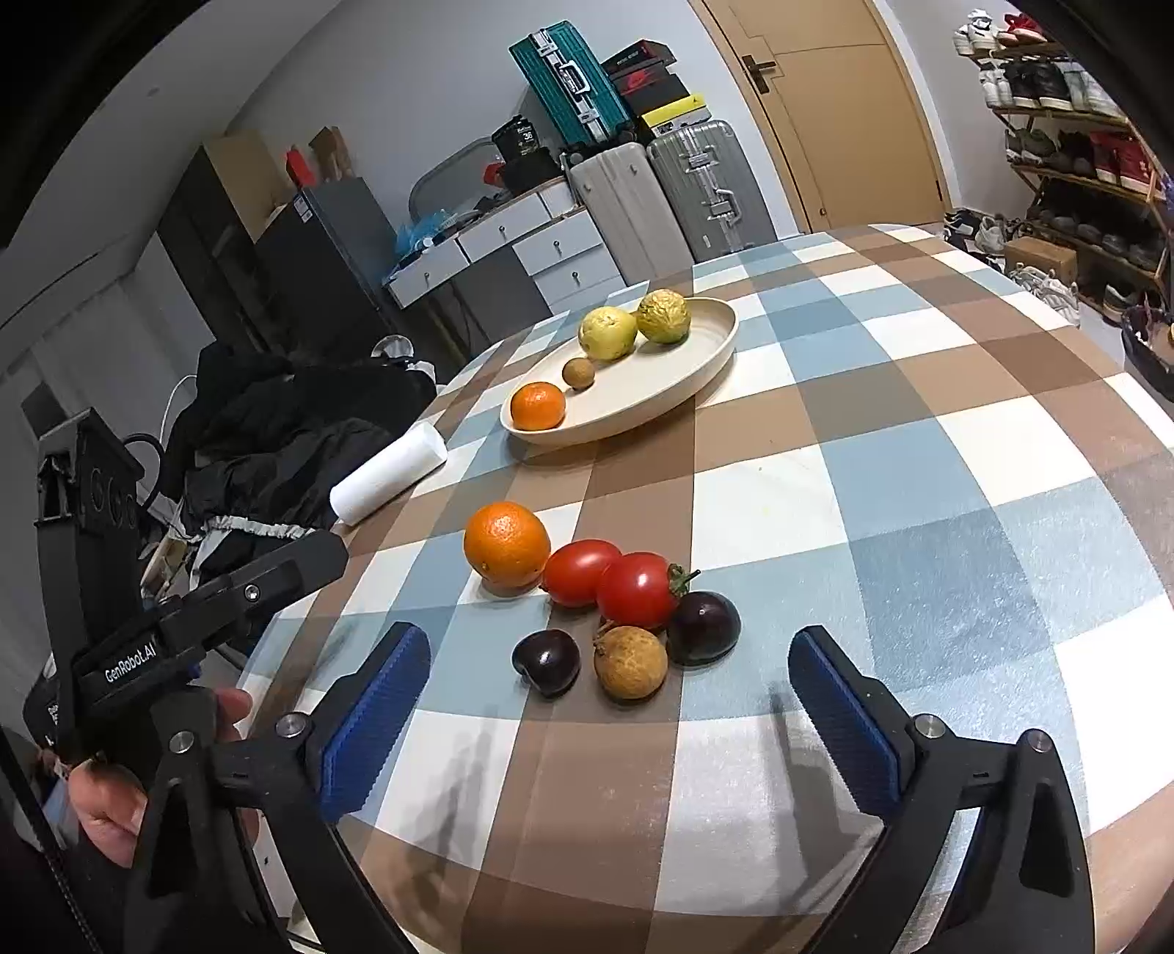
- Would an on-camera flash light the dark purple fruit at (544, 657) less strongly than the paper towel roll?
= no
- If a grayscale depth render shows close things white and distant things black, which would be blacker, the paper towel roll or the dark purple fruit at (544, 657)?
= the paper towel roll
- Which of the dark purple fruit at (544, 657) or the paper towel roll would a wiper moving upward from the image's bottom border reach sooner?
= the dark purple fruit
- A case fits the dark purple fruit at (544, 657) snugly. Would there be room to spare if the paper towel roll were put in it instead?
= no
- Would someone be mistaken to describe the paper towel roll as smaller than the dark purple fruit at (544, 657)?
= yes
